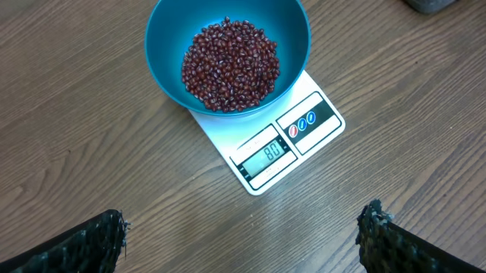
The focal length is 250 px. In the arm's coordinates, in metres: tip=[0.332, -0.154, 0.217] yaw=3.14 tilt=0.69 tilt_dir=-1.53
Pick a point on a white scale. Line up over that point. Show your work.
White scale: pixel (266, 141)
Going straight down, the gripper lands at: (248, 204)
Error right in the picture ~ 0.022 m
Error up in the picture ~ 0.077 m
Picture right, in the arm's axes = (cos(yaw), sin(yaw)) = (cos(3.14), sin(3.14)) = (-1.000, 0.002)
Picture up, in the arm's axes = (-sin(yaw), cos(yaw)) = (-0.002, -1.000)
Move = error right * picture right + error up * picture up = 0.022 * (-1.000, 0.002) + 0.077 * (-0.002, -1.000) = (-0.022, -0.077) m
Target = tip + move = (0.332, -0.154) + (-0.022, -0.077) = (0.310, -0.231) m
Length of the move = sqrt((-0.022)**2 + (-0.077)**2) = 0.080 m
Lined up before moving (within 0.02 m)? 0.080 >= 0.02, so no
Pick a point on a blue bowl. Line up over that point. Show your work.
Blue bowl: pixel (181, 16)
Going straight down, the gripper lands at: (248, 204)
Error right in the picture ~ -0.078 m
Error up in the picture ~ 0.213 m
Picture right, in the arm's axes = (cos(yaw), sin(yaw)) = (cos(3.14), sin(3.14)) = (-1.000, 0.002)
Picture up, in the arm's axes = (-sin(yaw), cos(yaw)) = (-0.002, -1.000)
Move = error right * picture right + error up * picture up = -0.078 * (-1.000, 0.002) + 0.213 * (-0.002, -1.000) = (0.078, -0.213) m
Target = tip + move = (0.332, -0.154) + (0.078, -0.213) = (0.410, -0.367) m
Length of the move = sqrt(0.078**2 + (-0.213)**2) = 0.227 m
Lined up before moving (within 0.02 m)? 0.227 >= 0.02, so no
